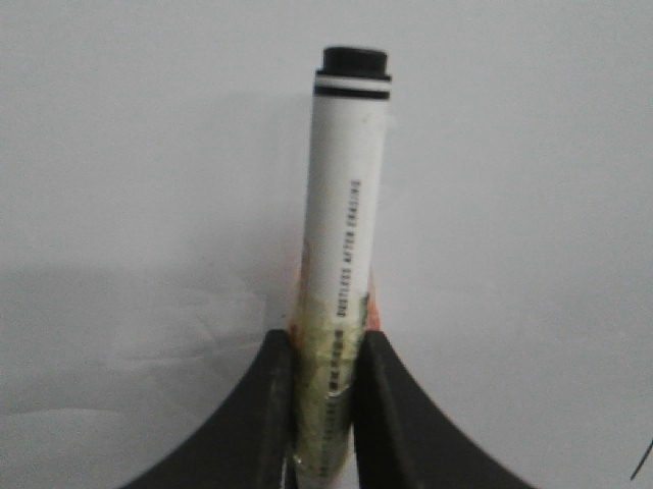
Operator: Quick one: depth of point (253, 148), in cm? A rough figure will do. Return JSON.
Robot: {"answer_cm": 13}
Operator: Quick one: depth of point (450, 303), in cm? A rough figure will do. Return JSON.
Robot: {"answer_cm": 16}
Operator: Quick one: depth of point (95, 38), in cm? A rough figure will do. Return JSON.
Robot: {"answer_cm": 12}
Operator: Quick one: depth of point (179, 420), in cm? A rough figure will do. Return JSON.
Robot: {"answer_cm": 15}
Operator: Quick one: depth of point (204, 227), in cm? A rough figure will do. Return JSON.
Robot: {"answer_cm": 13}
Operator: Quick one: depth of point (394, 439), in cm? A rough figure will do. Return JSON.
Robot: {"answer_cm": 7}
